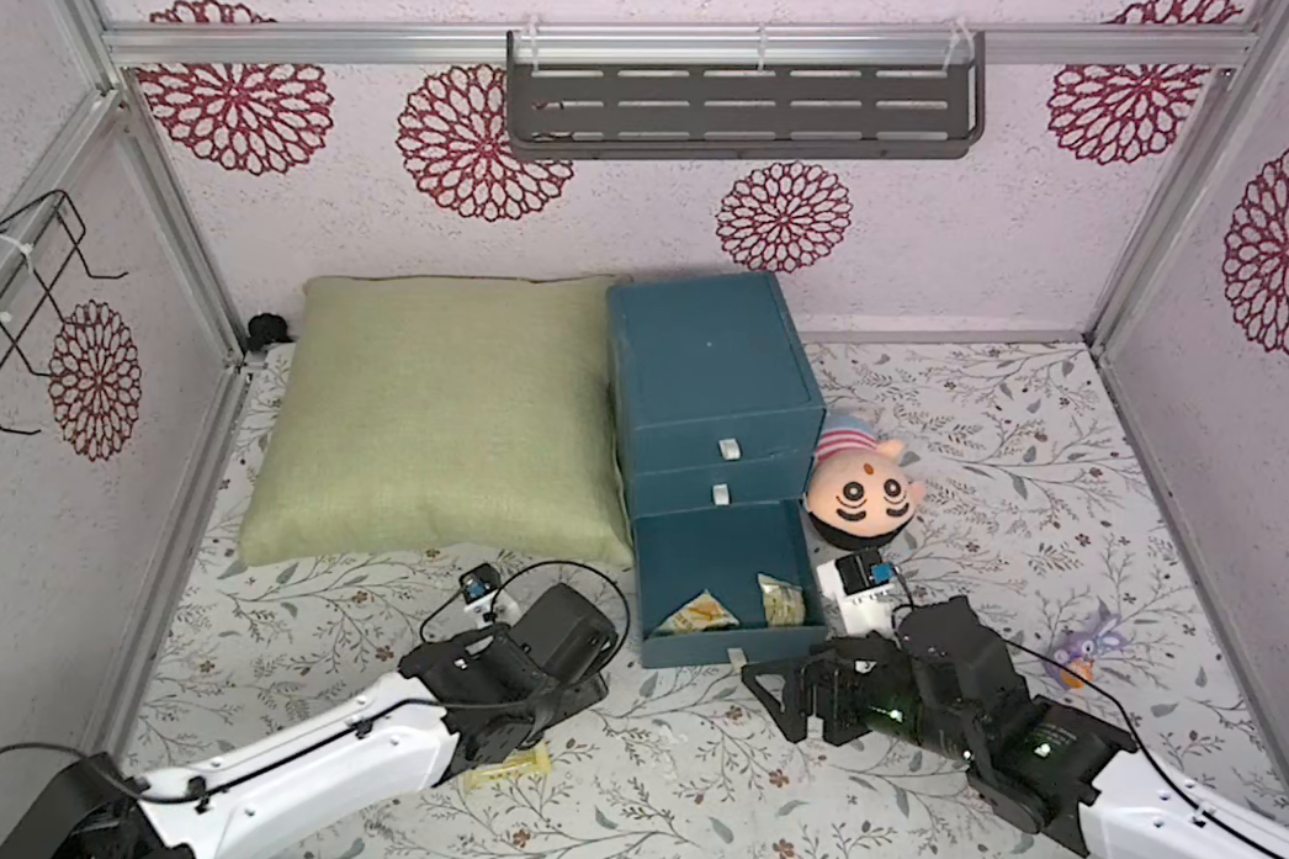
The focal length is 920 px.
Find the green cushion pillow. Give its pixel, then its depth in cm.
(494, 429), 97.5 cm
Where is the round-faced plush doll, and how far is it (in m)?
(860, 496), 0.974 m
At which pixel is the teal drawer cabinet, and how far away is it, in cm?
(719, 391), 89.2 cm
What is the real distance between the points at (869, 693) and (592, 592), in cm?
36.7
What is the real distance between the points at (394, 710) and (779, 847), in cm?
44.3
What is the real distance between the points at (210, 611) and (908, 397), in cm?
86.9
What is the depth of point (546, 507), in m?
0.953
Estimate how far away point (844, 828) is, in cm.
84.3
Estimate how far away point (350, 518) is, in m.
0.948
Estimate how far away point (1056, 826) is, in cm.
59.5
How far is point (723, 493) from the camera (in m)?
0.940
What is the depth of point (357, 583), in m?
1.012
